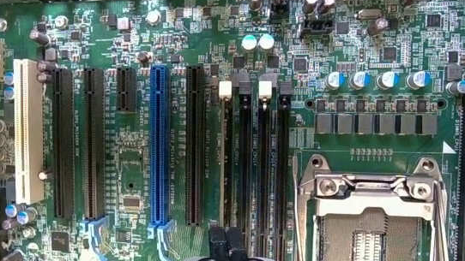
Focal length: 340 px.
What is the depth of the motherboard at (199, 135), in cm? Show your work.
Real size ≈ 26.1 cm
Endpoints: (6, 137), (460, 134)
Size in pixels = √((460 − 6)² + (137 − 134)²) = 454 px
Depth = focal length × real size / size in pixels = 340 × 26.1 / 454 = 19.5 cm
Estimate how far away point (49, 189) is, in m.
0.211
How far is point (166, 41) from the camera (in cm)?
19.6
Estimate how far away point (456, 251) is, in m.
0.175
